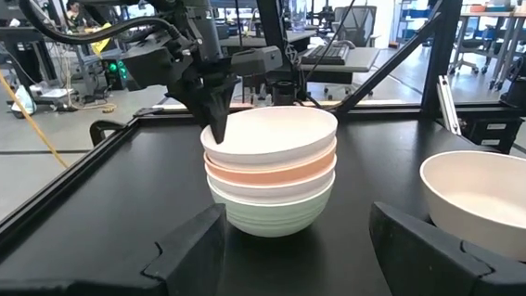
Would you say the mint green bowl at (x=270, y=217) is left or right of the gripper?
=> left
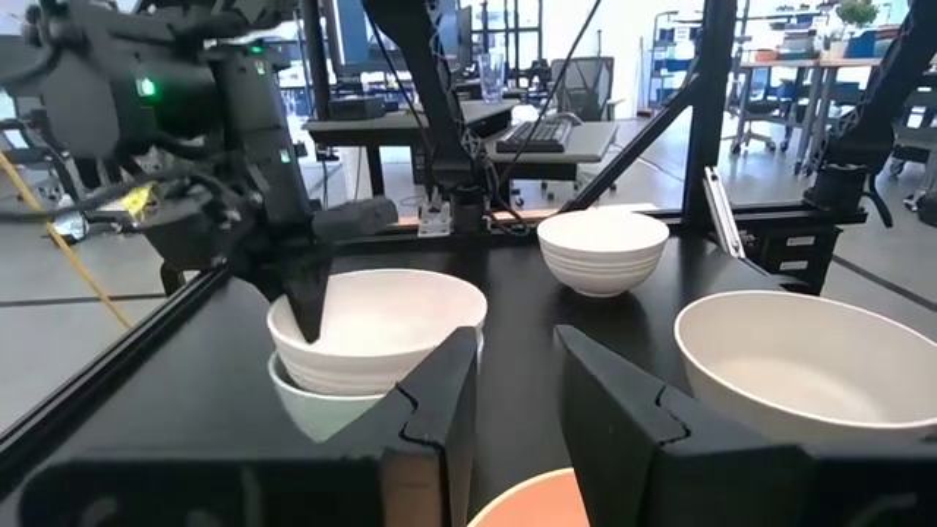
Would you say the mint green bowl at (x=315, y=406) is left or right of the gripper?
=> left
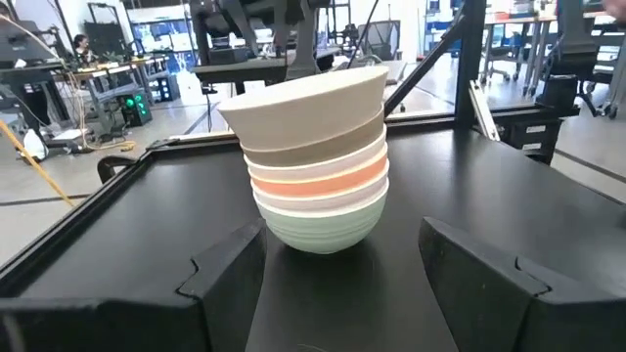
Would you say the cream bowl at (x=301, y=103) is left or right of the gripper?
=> left
